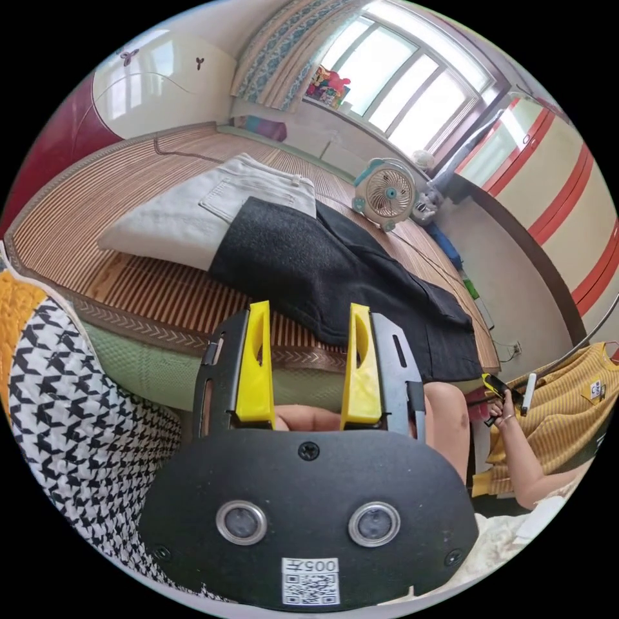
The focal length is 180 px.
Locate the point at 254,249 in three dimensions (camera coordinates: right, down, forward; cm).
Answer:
(-8.1, -8.7, 23.4)

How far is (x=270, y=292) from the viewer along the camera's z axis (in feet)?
0.842

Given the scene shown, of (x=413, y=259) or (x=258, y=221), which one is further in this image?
(x=413, y=259)

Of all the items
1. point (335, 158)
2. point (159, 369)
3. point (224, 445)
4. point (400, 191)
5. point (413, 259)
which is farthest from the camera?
point (335, 158)

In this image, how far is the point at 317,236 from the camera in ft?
1.069

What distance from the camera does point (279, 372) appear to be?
28.7 centimetres

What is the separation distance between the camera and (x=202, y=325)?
0.256 meters

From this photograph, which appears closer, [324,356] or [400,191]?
[324,356]

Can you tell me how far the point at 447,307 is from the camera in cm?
68.8

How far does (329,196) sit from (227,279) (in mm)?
789

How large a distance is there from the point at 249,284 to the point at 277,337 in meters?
0.108

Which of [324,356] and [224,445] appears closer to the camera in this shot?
[224,445]

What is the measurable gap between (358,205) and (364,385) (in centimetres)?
92.4

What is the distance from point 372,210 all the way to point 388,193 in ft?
0.411

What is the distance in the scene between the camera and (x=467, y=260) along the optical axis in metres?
1.474

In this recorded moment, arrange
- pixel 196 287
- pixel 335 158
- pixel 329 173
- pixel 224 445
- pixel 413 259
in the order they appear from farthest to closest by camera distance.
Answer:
pixel 335 158, pixel 329 173, pixel 413 259, pixel 196 287, pixel 224 445

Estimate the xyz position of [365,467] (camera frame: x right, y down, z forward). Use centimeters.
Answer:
(1.6, 4.7, 4.2)

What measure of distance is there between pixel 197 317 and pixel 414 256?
3.421 ft

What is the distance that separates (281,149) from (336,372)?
1.593m

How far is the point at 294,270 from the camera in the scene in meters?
0.264

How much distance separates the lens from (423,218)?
1607 mm

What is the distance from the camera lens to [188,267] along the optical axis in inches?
11.39

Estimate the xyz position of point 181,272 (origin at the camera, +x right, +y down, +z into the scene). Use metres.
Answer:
(-0.241, -0.073, 0.276)
